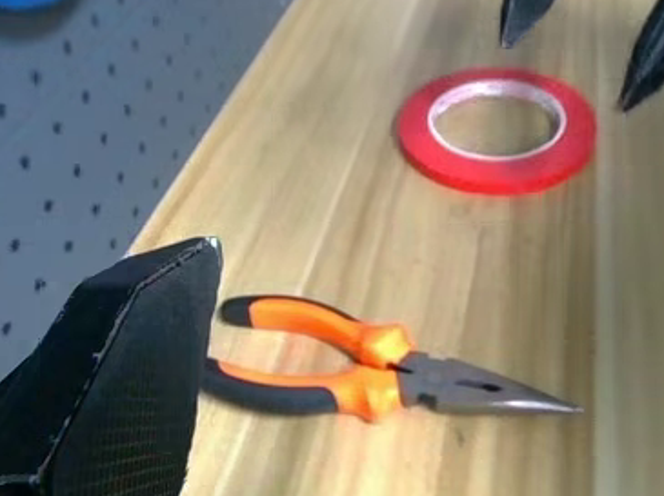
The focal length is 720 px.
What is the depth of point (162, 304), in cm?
8.3
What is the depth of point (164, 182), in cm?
38.8
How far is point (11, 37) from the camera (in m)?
0.27
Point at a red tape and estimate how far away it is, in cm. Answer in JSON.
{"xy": [541, 168], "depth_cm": 38.1}
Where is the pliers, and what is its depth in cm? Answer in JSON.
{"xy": [395, 376], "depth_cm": 28.5}
